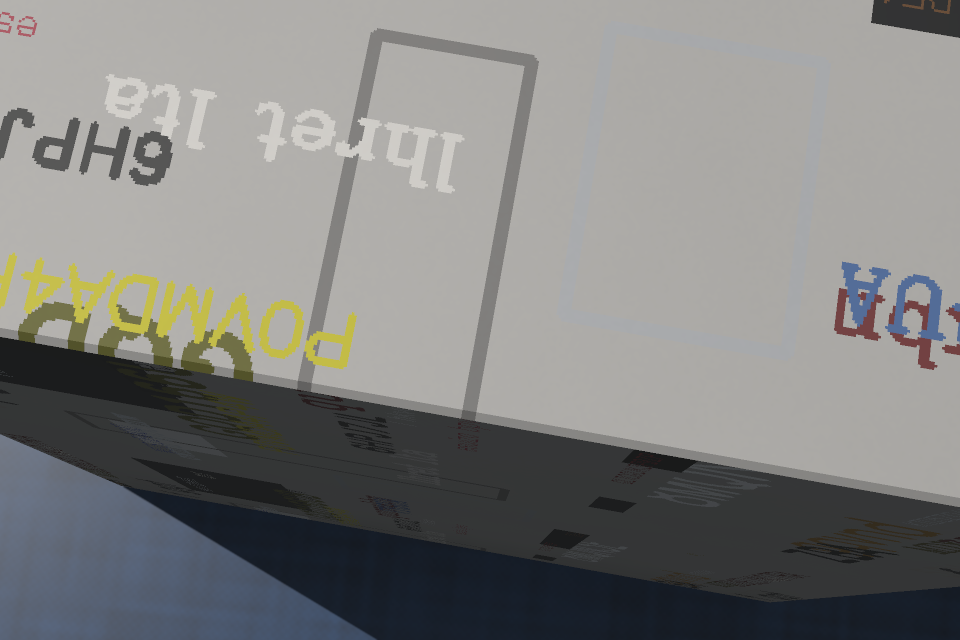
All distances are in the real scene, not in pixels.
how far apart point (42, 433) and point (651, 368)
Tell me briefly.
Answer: The 3D distance between point (42, 433) and point (651, 368) comes to 14.2 cm.
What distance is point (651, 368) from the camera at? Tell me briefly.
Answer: From the lens, point (651, 368) is about 14.0 cm away.
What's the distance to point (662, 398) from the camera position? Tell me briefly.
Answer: From the lens, point (662, 398) is about 13.9 cm away.
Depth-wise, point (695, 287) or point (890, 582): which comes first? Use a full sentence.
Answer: Between point (890, 582) and point (695, 287), the nearer to the camera turns out to be point (695, 287).
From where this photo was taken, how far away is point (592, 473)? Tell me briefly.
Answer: Point (592, 473) appears at a camera distance of 16.3 cm.
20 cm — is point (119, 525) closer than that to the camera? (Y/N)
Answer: N.
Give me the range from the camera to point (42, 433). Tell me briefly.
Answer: Along the camera's viewing axis, point (42, 433) is 24.4 cm out.
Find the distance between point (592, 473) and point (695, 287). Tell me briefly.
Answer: The distance of point (592, 473) from point (695, 287) is about 3.2 cm.
